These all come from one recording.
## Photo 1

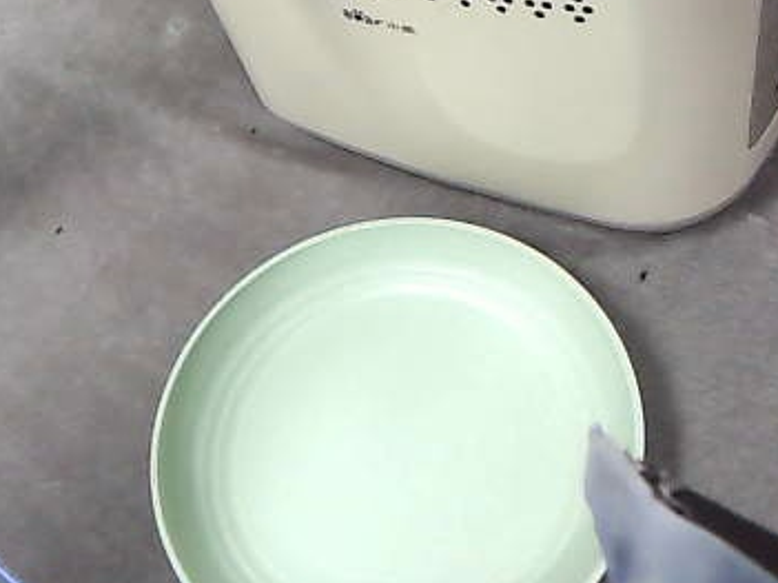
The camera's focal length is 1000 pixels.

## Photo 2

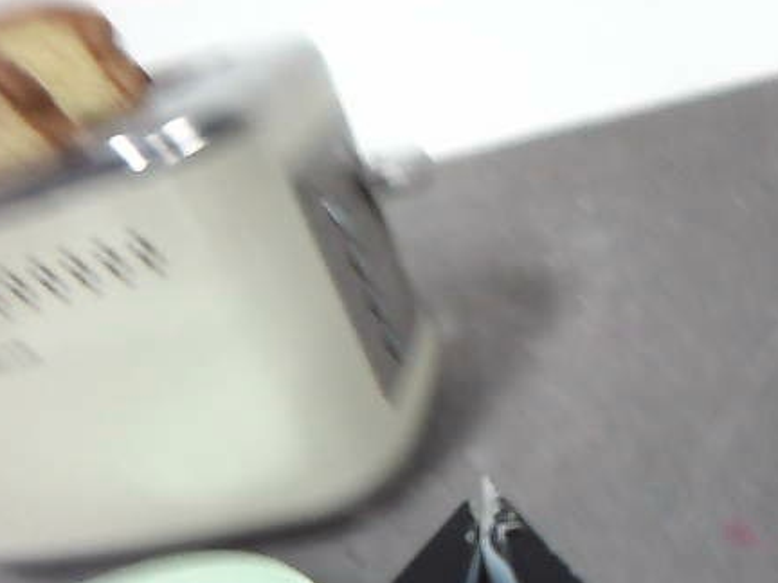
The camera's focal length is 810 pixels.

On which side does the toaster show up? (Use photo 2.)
left
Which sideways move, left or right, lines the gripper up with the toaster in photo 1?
right
